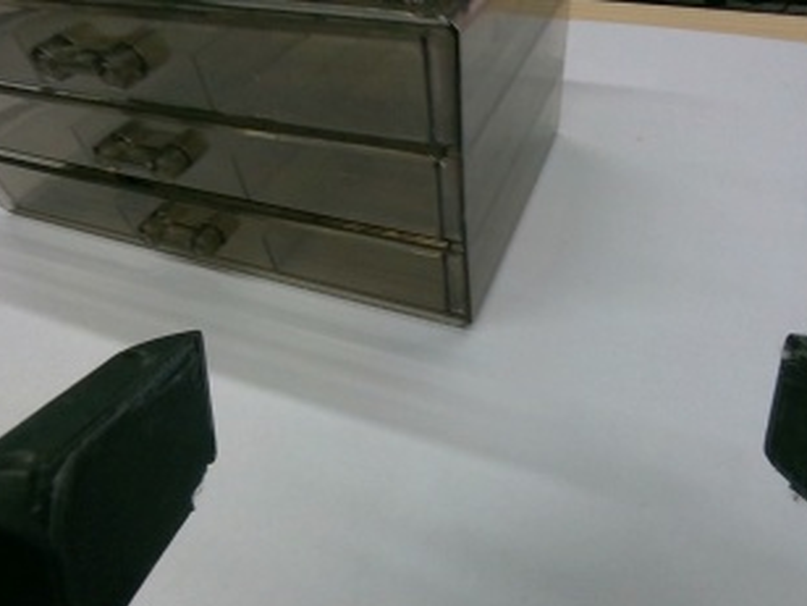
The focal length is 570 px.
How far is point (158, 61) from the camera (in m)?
0.17
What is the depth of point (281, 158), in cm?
17.6
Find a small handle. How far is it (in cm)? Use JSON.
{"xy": [192, 229], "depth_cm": 21.5}
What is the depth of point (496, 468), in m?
0.17
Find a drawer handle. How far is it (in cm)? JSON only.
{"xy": [119, 59], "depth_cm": 16.3}
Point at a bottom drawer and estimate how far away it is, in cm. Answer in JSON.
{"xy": [402, 274], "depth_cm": 19.5}
